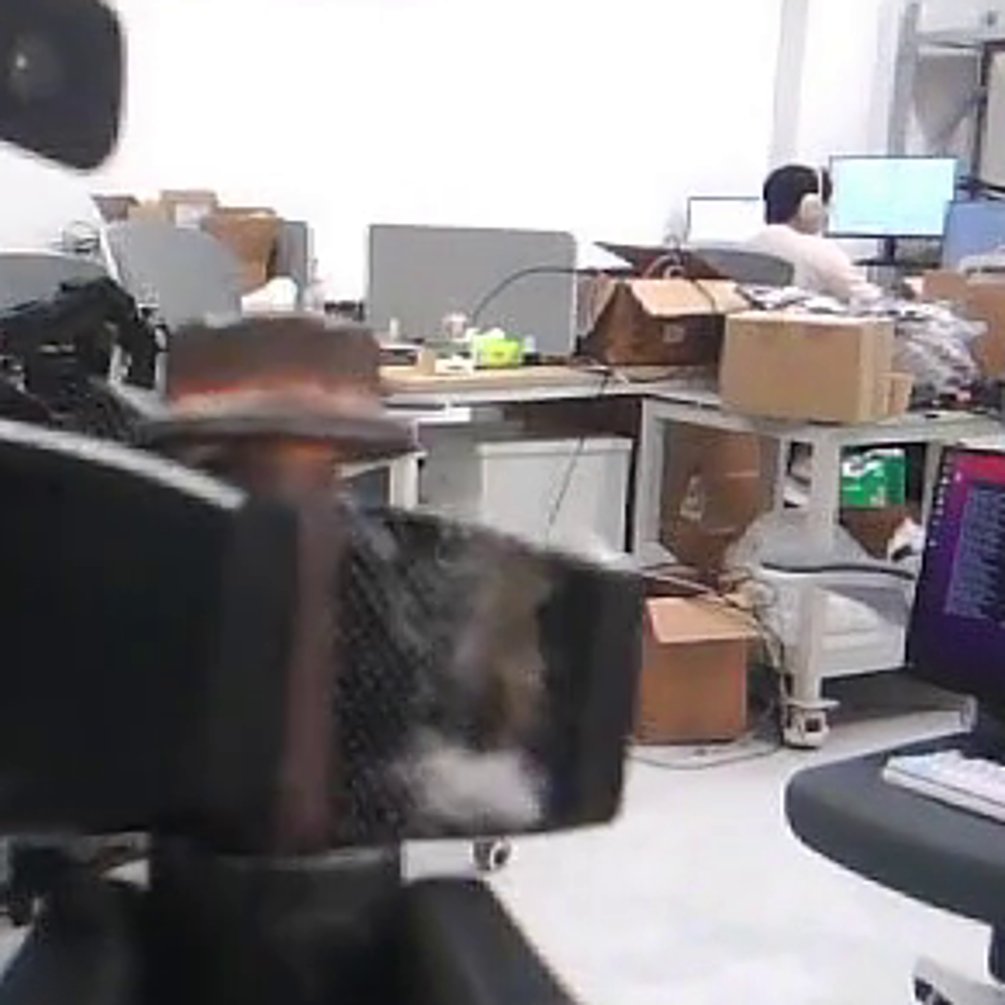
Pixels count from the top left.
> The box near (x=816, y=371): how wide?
0.7 ft.
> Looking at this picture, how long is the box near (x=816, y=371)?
1.1 ft.
